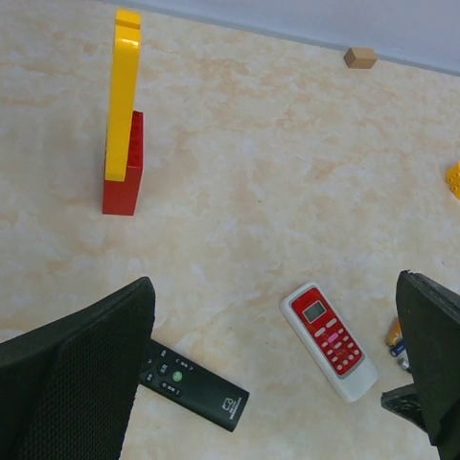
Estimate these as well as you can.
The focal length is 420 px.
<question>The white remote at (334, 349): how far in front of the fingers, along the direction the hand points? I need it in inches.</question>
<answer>Around 4.4 inches</answer>
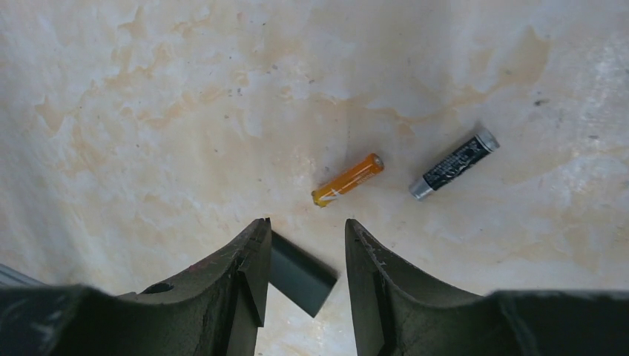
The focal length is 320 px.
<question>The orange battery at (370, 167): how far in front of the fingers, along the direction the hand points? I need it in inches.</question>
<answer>Around 1.0 inches</answer>
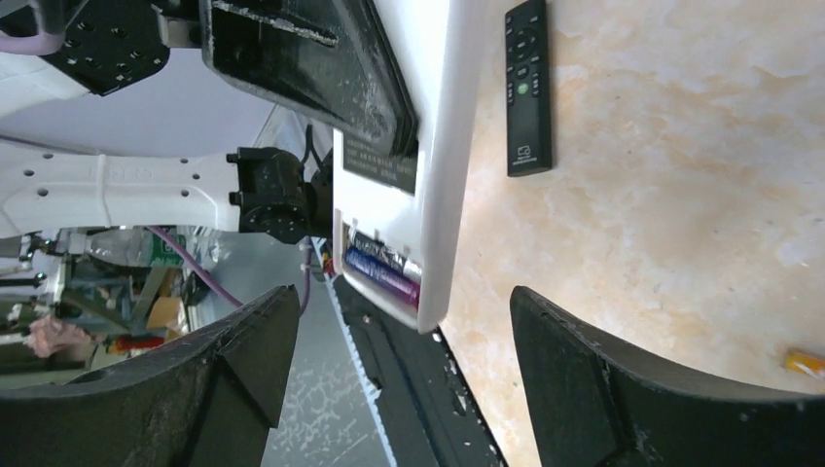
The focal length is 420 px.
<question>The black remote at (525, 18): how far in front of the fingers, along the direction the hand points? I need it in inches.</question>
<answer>Around 11.5 inches</answer>
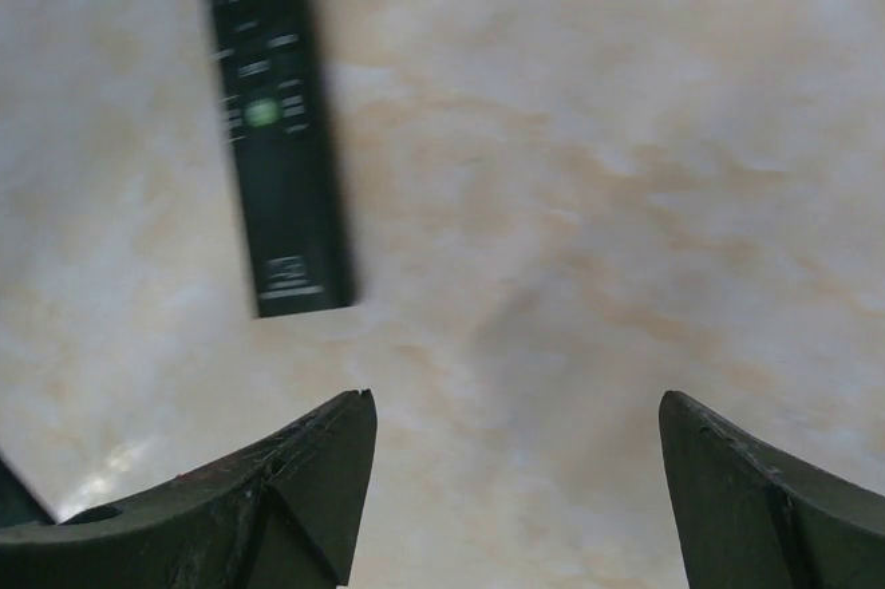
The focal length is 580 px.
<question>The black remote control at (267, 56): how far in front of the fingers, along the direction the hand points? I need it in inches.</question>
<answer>Around 4.6 inches</answer>
